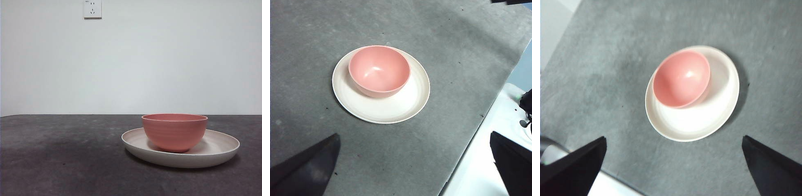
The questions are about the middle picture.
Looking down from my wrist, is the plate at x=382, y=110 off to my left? yes
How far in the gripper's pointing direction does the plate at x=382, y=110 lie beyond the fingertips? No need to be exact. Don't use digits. two hundred sixty millimetres
